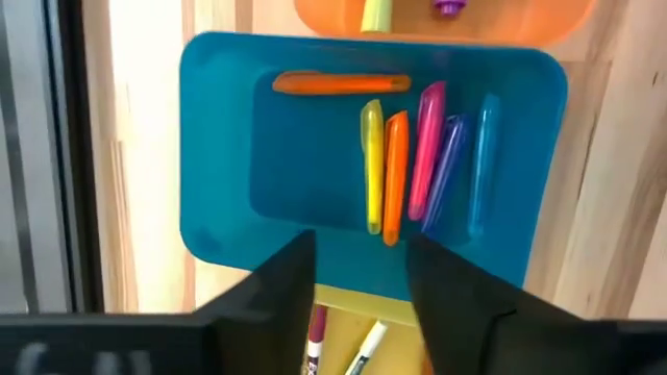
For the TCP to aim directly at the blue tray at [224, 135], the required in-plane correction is 81 mm to the left and 15 mm up.
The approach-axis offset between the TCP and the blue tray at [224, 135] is 114 mm.
